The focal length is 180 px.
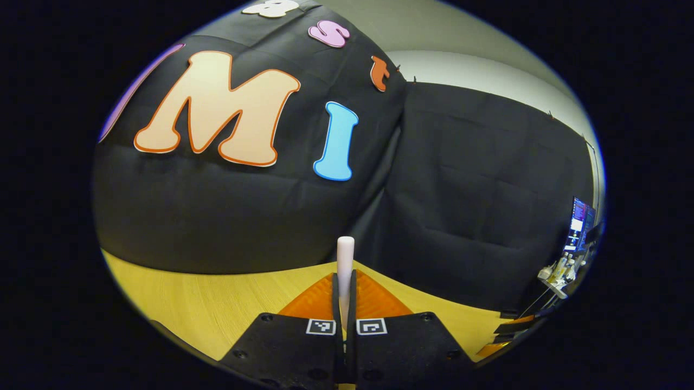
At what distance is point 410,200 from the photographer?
68.6 centimetres

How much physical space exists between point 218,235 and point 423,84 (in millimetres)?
1091

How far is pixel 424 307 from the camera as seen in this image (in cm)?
37.3

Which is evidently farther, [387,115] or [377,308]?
[387,115]

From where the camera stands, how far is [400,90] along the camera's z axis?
2.244ft

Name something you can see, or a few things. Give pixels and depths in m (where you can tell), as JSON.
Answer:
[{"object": "toothbrush", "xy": [345, 254], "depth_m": 0.119}, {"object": "black cloth wall", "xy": [228, 216], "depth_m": 0.319}, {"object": "yellow wooden worktop", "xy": [217, 303]}, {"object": "monitor", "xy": [582, 222]}]

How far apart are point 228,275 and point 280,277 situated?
0.507 ft

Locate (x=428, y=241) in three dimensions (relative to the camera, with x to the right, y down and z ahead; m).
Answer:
(0.320, 0.180, 0.629)

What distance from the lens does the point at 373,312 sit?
76 mm

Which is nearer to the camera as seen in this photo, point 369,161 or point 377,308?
point 377,308

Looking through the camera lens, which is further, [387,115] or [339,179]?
[387,115]

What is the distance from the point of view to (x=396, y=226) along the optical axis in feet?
2.32

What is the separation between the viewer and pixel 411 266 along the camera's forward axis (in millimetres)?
668

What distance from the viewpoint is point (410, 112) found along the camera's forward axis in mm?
703

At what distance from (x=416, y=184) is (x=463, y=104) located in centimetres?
51.3

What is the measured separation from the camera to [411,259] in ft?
2.19

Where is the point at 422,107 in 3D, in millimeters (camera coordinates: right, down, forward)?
(355, -519, 673)

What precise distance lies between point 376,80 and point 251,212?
72.9 centimetres
